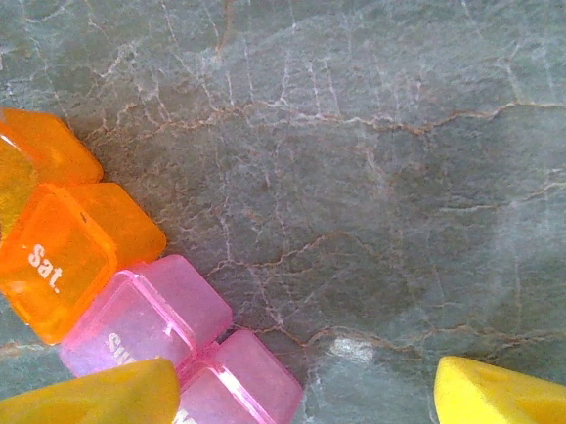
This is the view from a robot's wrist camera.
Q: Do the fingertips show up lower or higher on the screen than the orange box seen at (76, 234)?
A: lower
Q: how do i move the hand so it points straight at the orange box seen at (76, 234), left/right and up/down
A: 5.6 cm left, then 3.1 cm up
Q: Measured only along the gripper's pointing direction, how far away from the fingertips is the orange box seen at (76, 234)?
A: 1.5 cm
